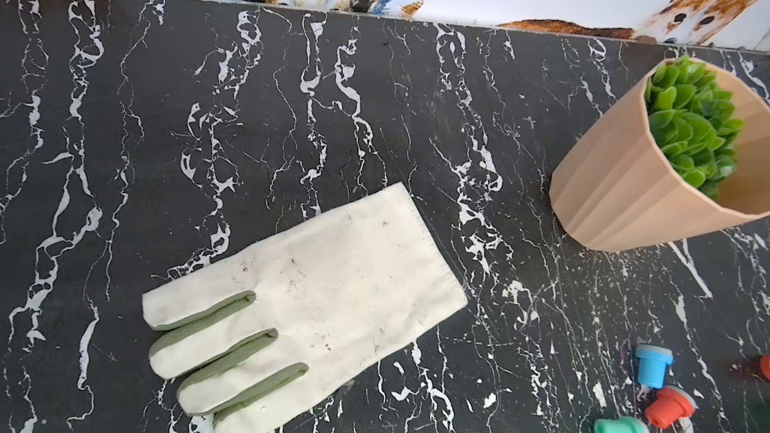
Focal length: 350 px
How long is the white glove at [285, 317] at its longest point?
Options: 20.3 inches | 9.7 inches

9.7 inches

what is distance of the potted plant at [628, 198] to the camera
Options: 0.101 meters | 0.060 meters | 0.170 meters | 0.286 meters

0.286 meters

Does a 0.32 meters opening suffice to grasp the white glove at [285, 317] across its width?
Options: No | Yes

Yes

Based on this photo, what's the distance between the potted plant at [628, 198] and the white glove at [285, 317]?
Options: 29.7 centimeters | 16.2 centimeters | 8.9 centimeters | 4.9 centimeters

29.7 centimeters

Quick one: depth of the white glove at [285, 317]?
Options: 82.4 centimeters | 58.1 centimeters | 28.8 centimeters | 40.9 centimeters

28.8 centimeters

